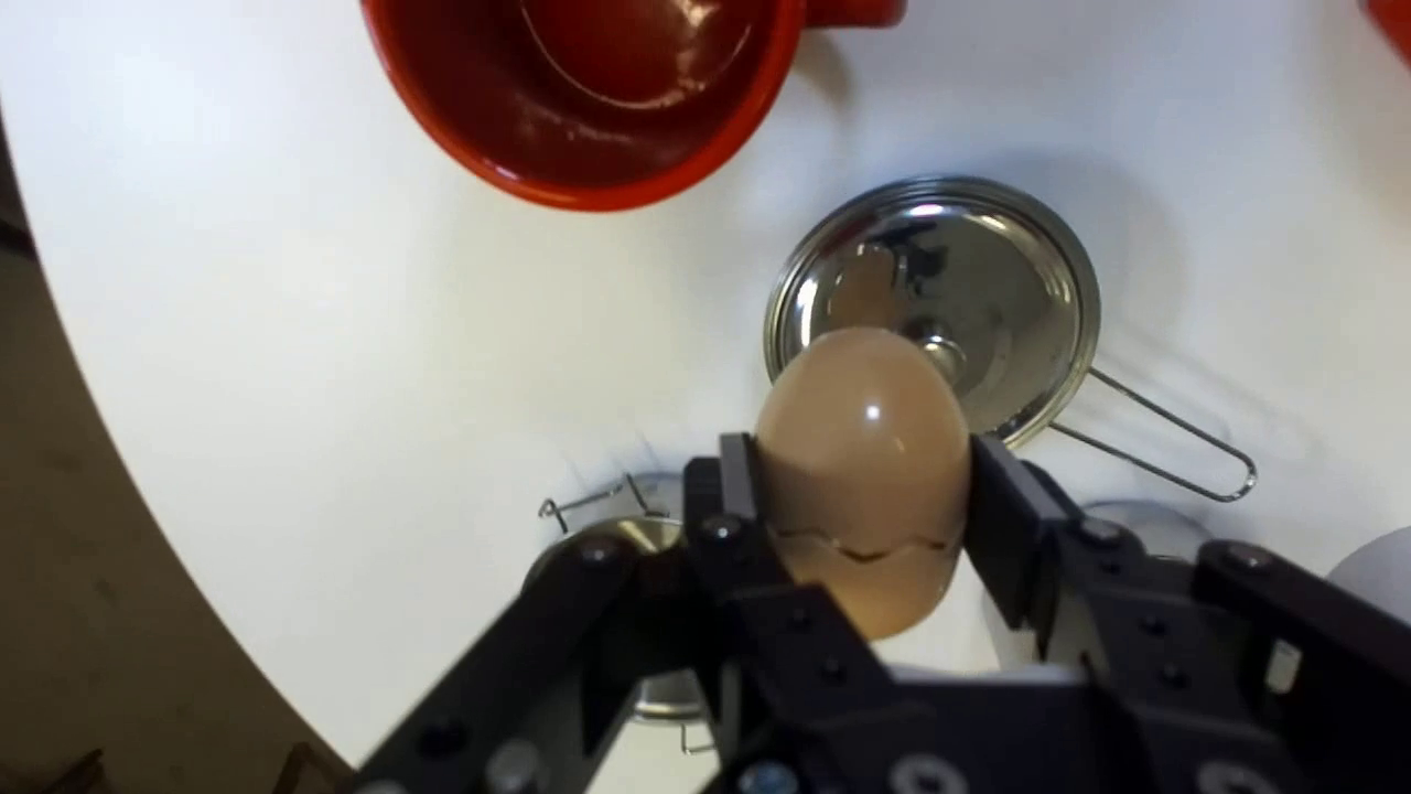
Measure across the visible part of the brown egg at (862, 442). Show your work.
True span: about 6.0 cm
Edges: (845, 329), (891, 633)
Span in the image = sqrt((891 - 845)^2 + (633 - 329)^2) = 307 px
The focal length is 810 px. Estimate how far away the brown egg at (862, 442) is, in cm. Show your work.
Depth = focal length * true span / span in the image = 810 * 6.0 / 307 = 15.8 cm
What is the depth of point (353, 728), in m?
0.406
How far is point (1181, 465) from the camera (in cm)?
29.5
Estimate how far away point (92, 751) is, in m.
1.666
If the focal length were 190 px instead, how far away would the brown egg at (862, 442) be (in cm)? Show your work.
Depth = focal length * true span / span in the image = 190 * 6.0 / 307 = 3.7 cm
